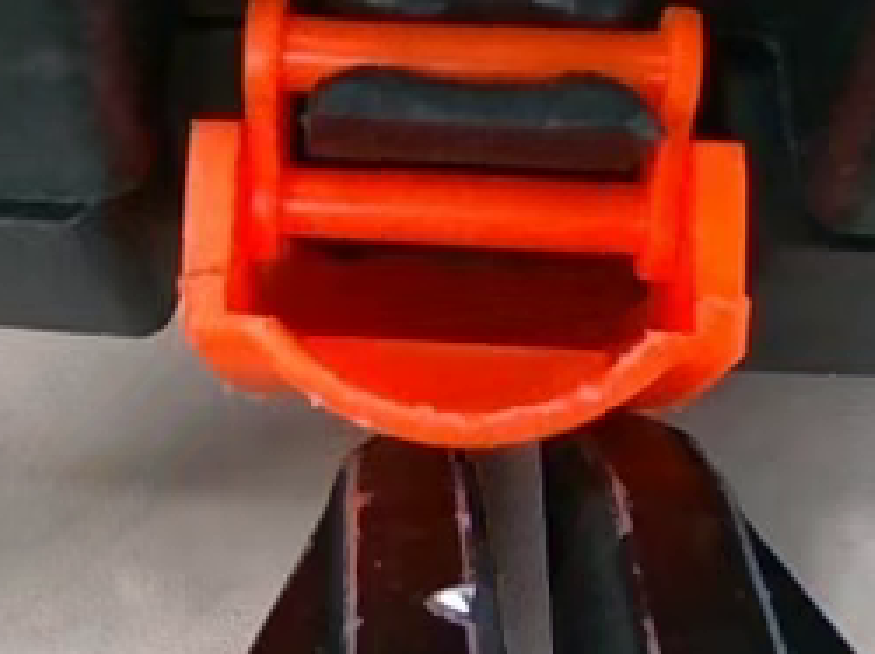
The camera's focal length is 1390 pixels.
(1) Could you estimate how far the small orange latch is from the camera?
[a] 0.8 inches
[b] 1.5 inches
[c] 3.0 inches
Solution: c
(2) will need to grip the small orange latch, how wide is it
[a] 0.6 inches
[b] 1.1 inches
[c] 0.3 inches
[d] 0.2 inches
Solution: b
